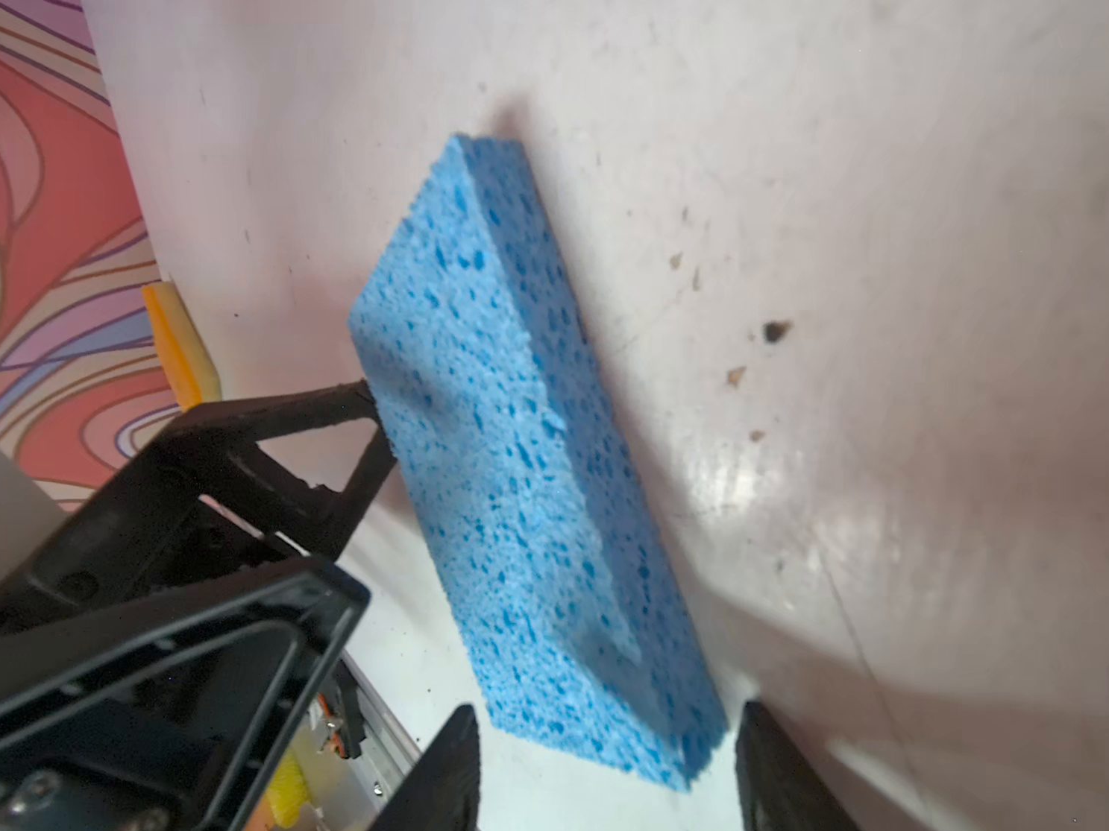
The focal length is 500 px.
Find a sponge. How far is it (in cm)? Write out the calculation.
Position in the image: (466, 330)
Edges: (419, 193), (624, 770)
Size in pixels = sqrt((624 - 419)^2 + (770 - 193)^2) = 612 px
True size ≈ 11.8 cm
Distance = focal length * true size / size in pixels = 500 * 11.8 / 612 = 9.6 cm
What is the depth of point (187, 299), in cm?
40.1
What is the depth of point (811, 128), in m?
0.063
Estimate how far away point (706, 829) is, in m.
0.115
